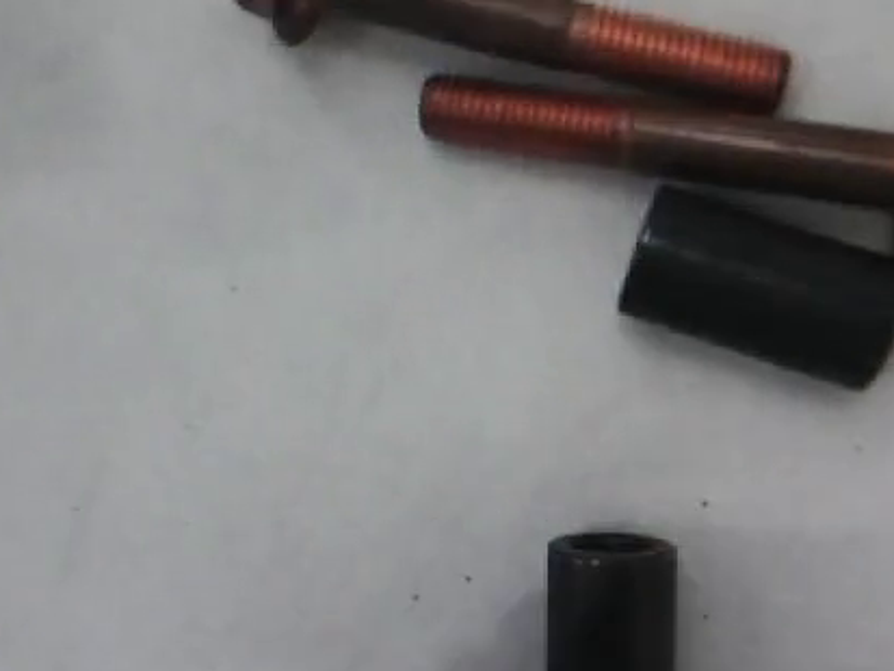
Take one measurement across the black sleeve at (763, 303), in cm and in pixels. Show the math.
Actual span ≈ 1.6 cm
Opposite edges: (747, 353), (788, 227)
Span in pixels = √((788 − 747)² + (353 − 227)²) = 133 px
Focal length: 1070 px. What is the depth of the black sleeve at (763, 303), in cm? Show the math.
Distance = focal length × actual span / span in pixels = 1070 × 1.6 / 133 = 12.9 cm
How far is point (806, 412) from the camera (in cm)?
14.8
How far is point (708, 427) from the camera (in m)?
0.150
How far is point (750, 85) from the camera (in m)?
0.138
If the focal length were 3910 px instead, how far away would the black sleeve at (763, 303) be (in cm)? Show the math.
Distance = focal length × actual span / span in pixels = 3910 × 1.6 / 133 = 47.0 cm
